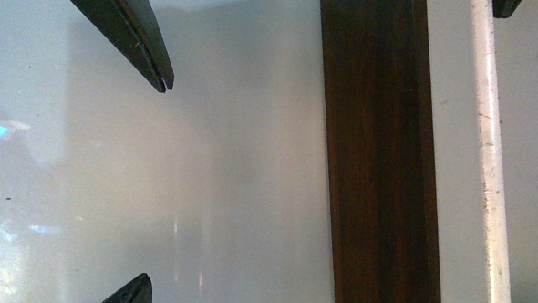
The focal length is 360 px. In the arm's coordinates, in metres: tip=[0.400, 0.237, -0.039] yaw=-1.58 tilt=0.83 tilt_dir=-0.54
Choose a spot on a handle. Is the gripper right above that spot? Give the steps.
Handle: at (491, 211)
Going straight down, the gripper lands at: (175, 275)
Offset right in the image ≈ 0.013 m
Offset up in the image ≈ 0.017 m
Image right, in the arm's axes = (cos(yaw), sin(yaw)) = (cos(-1.58), sin(-1.58)) = (-0.009, -1.000)
Image up, in the arm's axes = (-sin(yaw), cos(yaw)) = (1.000, -0.009)
Move = offset right × image right + offset up × image up = 0.013 × (-0.009, -1.000) + 0.017 × (1.000, -0.009) = (0.017, -0.013) m
Target = tip + move = (0.400, 0.237) + (0.017, -0.013) = (0.417, 0.224) m
Length of the move = √(0.017² + (-0.013)²) = 0.021 m
Lined up (within 0.02 m)? 0.021 ≥ 0.02, so no
